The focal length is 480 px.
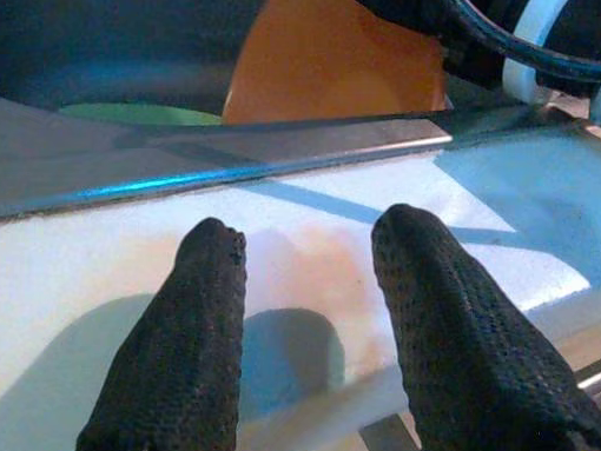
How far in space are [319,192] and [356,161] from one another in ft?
0.072

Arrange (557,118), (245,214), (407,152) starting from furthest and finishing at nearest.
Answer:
(557,118)
(407,152)
(245,214)

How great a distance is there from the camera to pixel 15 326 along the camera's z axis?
9.6 centimetres

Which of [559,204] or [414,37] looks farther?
[414,37]

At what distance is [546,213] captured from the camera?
16.4 cm

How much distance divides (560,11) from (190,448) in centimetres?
17.3

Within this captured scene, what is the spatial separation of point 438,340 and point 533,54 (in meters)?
0.096

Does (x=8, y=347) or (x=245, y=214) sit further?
(x=245, y=214)

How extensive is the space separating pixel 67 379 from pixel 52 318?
0.048ft

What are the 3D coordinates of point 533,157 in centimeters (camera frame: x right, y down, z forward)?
(8.9, -2.6, 18.6)

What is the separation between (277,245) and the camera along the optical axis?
127 mm

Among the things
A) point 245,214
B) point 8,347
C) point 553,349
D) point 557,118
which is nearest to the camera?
point 553,349

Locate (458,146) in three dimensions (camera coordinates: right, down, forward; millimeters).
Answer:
(58, -29, 178)

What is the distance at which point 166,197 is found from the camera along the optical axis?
0.128 m

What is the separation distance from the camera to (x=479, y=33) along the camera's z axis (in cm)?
13.1

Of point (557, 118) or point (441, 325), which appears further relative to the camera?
point (557, 118)

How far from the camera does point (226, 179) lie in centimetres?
13.7

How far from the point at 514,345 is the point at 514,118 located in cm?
15.6

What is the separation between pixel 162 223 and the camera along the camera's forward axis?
12.1 centimetres

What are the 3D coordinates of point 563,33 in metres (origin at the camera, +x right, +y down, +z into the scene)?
(0.087, -0.064, 0.161)

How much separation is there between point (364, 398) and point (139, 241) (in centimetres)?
6.6

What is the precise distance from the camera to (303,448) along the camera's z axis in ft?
0.391

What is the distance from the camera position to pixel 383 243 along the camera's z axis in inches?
3.74
